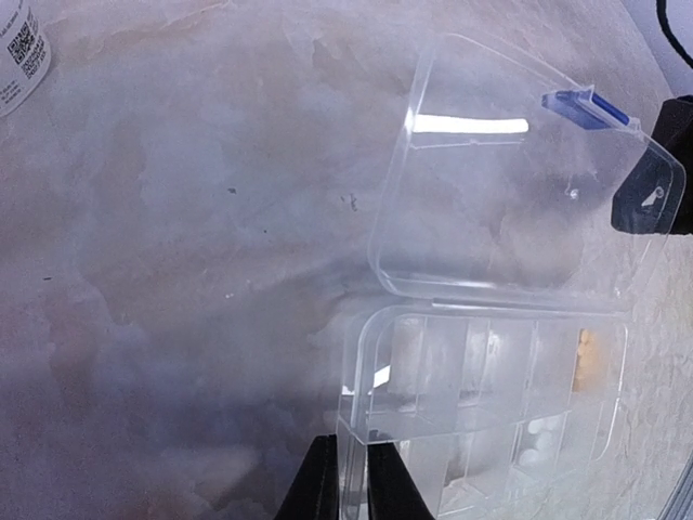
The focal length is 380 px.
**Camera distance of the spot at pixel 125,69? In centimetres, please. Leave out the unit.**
9.5

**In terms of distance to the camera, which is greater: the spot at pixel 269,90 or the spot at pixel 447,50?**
spot at pixel 447,50

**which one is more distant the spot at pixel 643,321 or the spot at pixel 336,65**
spot at pixel 643,321

